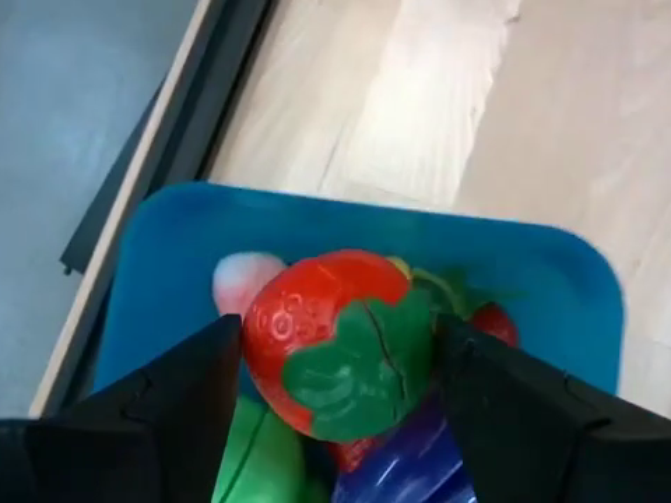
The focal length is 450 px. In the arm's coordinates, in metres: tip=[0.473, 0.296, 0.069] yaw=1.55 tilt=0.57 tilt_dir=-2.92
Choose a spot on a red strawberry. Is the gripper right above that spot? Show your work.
Red strawberry: pixel (330, 355)
Where the gripper would land: (340, 334)
Error right in the picture ≈ -0.002 m
Error up in the picture ≈ -0.005 m
Picture right, in the arm's axes = (cos(yaw), sin(yaw)) = (cos(1.55), sin(1.55)) = (0.021, 1.000)
Picture up, in the arm's axes = (-sin(yaw), cos(yaw)) = (-1.000, 0.021)
Move = error right · picture right + error up · picture up = -0.002 · (0.021, 1.000) + (-0.005) · (-1.000, 0.021) = (0.005, -0.002) m
Target = tip + move = (0.473, 0.296) + (0.005, -0.002) = (0.478, 0.294) m
Distance to move = √(0.005² + (-0.002)²) = 0.005 m
Lined up (within 0.02 m)? 0.005 < 0.02, so yes
